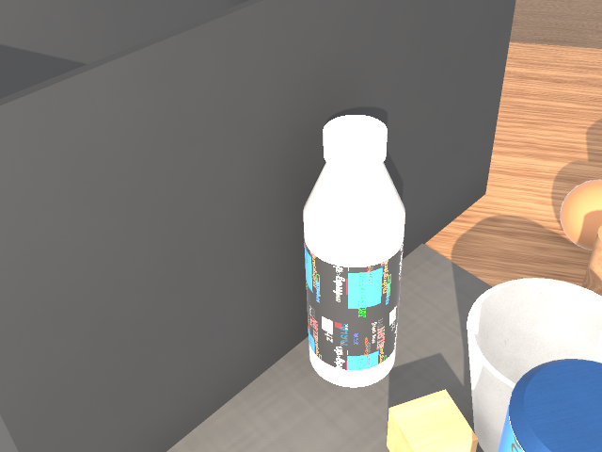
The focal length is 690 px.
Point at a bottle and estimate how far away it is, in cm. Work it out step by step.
Pixel: (354, 255)
Edge pixels: (305, 250), (402, 250)
Span in the image = 402 - 305 = 97 px
Physical span ≈ 4.9 cm
Distance = focal length · physical span / span in the image = 690 · 4.9 / 97 = 34.9 cm
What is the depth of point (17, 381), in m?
0.276
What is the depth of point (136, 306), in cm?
30.8
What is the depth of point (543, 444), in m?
0.214
